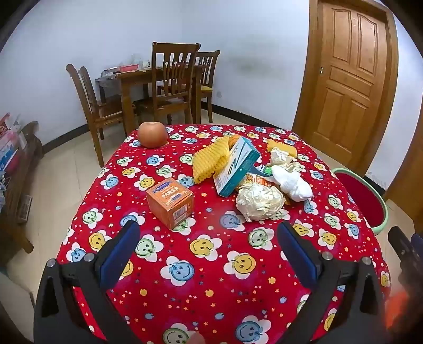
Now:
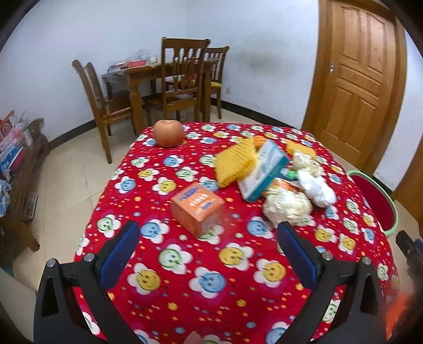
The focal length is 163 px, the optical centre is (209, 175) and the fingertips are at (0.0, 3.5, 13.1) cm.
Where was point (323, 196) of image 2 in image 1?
[297, 190]
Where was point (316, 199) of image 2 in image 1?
[292, 194]
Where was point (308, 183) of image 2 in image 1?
[283, 178]
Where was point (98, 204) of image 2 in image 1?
[84, 199]
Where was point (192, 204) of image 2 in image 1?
[163, 195]
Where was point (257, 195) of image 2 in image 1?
[230, 190]
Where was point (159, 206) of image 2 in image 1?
[138, 200]
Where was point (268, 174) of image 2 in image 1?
[238, 168]
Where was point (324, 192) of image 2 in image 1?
[299, 186]
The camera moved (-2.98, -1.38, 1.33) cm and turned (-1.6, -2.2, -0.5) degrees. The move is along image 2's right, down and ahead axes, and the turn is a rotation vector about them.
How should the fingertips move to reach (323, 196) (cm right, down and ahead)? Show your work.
Match in image 1: (297, 190)
Lens distortion: too large to triangulate
Depth by eye: about 19.6 cm
Right of the camera: about 16.8 cm
Down from the camera: about 3.1 cm
Offset = (right, down, depth) - fingertips = (16.8, 3.1, 19.6) - (0.0, 3.5, 13.1) = (16.8, -0.4, 6.5) cm
Is that point where the fingertips would close? no
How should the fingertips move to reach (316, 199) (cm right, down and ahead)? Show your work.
Match in image 1: (292, 194)
Lens distortion: too large to triangulate
Depth by eye: about 20.6 cm
Right of the camera: about 16.3 cm
Down from the camera: about 3.7 cm
Offset = (right, down, depth) - fingertips = (16.3, 3.7, 20.6) - (0.0, 3.5, 13.1) = (16.3, 0.2, 7.5) cm
Is that point where the fingertips would close? no
